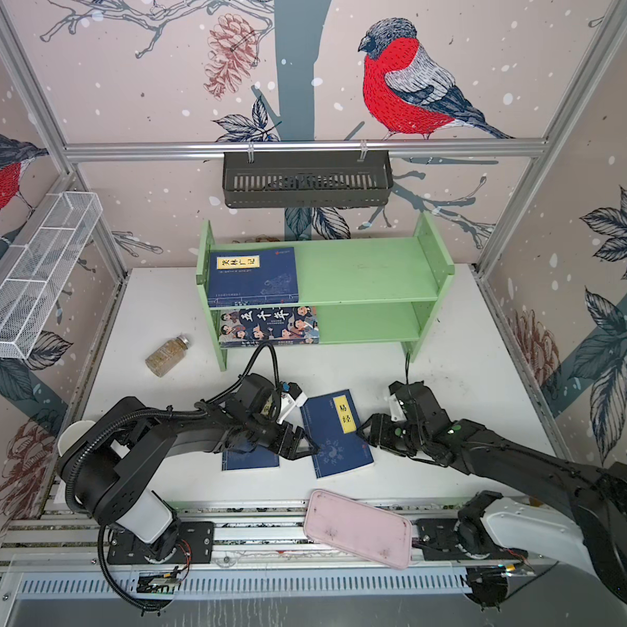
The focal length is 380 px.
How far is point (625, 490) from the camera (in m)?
0.459
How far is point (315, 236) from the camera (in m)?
1.194
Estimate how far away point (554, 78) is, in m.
0.839
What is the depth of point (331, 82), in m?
0.864
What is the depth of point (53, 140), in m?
0.901
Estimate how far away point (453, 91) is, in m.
0.871
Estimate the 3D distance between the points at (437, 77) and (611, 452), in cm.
87.8
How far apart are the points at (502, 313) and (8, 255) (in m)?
1.299
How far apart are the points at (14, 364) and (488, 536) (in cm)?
95.3
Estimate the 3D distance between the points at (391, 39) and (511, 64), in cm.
27.3
